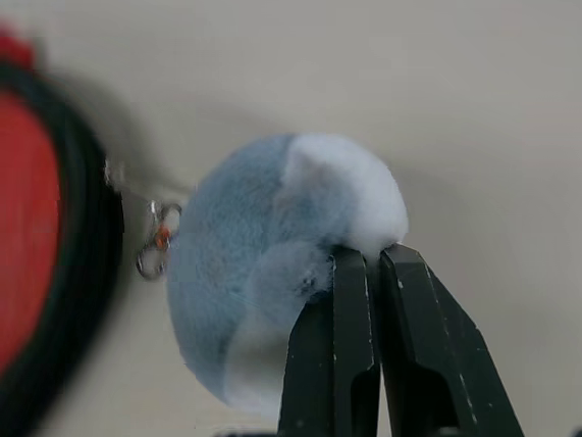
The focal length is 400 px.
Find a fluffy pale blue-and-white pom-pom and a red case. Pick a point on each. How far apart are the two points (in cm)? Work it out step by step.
Fluffy pale blue-and-white pom-pom: pixel (275, 268), depth ≈ 8.6 cm
Red case: pixel (31, 257), depth ≈ 15.2 cm
Gap across the image ≈ 10.1 cm
Depth gap = 15.2 - 8.6 = 6.6 cm
Total distance = sqrt(gap across the image^2 + depth gap^2) = sqrt(10.1^2 + 6.6^2) = 12.1 cm
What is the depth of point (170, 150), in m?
0.17
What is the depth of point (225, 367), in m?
0.09
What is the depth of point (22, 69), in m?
0.17
